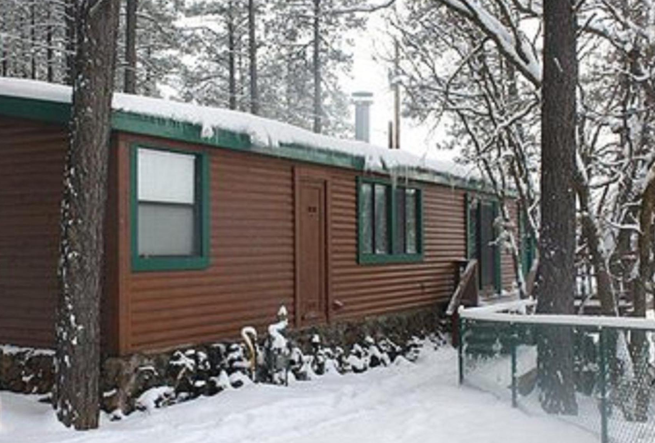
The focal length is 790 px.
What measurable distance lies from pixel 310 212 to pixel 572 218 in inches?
157

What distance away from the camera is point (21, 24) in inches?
927

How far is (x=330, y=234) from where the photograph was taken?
11192mm

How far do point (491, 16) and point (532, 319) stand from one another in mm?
4549

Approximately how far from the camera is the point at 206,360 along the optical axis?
847cm

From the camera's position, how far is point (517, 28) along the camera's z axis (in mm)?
9893

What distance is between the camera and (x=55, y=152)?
7.95 metres

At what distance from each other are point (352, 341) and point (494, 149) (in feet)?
13.9

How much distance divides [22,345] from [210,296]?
2017 mm

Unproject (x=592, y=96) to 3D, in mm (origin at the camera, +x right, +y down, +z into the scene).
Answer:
(4520, -2141, 13567)

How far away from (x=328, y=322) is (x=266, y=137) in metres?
3.04

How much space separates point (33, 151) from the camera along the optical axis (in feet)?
26.6

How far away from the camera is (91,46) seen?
669cm

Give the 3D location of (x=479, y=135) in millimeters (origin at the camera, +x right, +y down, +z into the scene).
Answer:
(3040, -1737, 15938)

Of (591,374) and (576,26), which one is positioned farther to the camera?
(576,26)

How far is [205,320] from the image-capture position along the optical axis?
343 inches

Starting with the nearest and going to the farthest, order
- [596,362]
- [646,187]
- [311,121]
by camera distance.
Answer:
[596,362] < [646,187] < [311,121]

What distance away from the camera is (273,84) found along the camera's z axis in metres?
29.9

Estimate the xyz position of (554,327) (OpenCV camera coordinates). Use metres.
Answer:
(1.83, 0.86, 6.44)

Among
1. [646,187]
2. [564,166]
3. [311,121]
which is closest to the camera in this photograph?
[564,166]

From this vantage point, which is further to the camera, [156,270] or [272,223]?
[272,223]

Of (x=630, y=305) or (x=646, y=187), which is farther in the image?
(x=630, y=305)

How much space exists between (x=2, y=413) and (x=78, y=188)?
212cm
